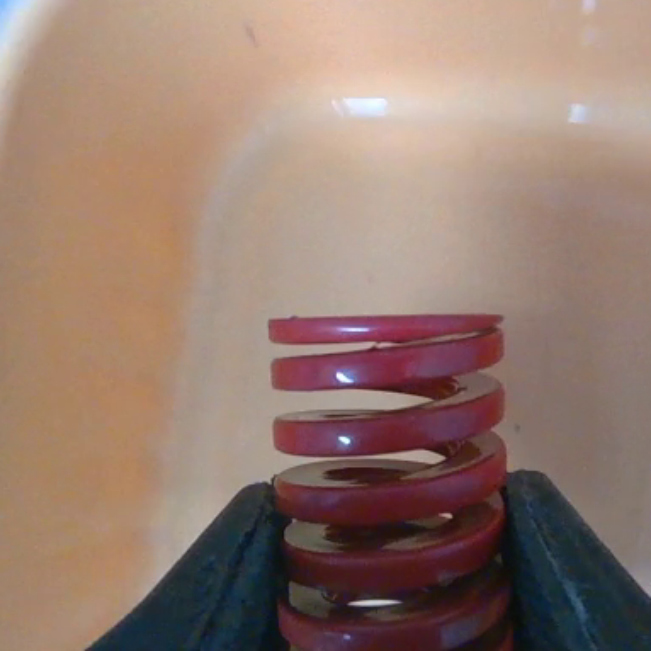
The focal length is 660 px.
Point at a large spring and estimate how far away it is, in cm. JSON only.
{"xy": [395, 602], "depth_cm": 7.5}
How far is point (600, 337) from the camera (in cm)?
14.0
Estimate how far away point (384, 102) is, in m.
0.145
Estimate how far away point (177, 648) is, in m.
0.055
